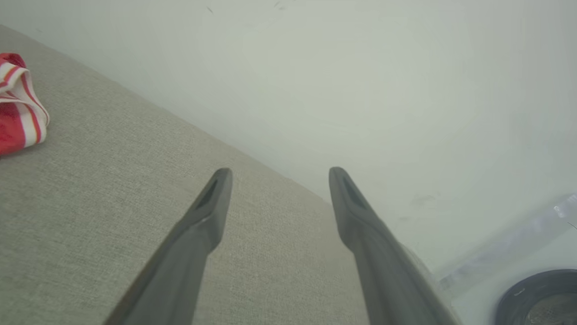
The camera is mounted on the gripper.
how much farther the surface at x=151, y=20 is than the surface at x=209, y=322: 0.272 metres
more distant of the surface at x=536, y=225 / the surface at x=472, y=42: The surface at x=536, y=225
range to the surface at x=224, y=12: 0.487 metres
Euclidean distance the surface at x=209, y=322 to the surface at x=521, y=118: 0.963 metres
depth of the surface at x=395, y=163: 0.739 metres
the surface at x=521, y=118 range from camera: 0.710 metres
